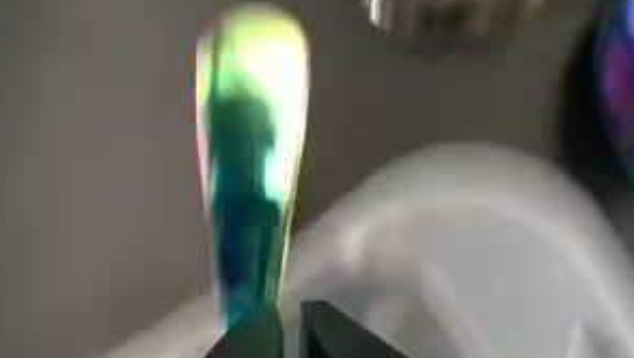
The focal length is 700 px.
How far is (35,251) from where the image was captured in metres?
0.19

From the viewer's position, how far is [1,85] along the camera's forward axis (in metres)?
0.19

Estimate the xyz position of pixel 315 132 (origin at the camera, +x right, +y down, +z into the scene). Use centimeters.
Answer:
(-0.1, -1.3, 19.6)

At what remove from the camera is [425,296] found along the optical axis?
0.633ft

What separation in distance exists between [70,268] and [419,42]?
116 mm

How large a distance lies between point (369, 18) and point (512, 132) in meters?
0.05

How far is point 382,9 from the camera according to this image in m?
0.20

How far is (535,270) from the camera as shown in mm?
196

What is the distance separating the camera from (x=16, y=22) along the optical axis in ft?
0.64

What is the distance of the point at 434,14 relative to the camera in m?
0.20

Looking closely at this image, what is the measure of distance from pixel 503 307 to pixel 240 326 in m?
0.12

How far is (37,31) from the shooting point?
195 mm

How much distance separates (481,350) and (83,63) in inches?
5.35

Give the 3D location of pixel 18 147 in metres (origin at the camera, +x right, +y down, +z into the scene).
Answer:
(-0.085, -0.009, 0.191)
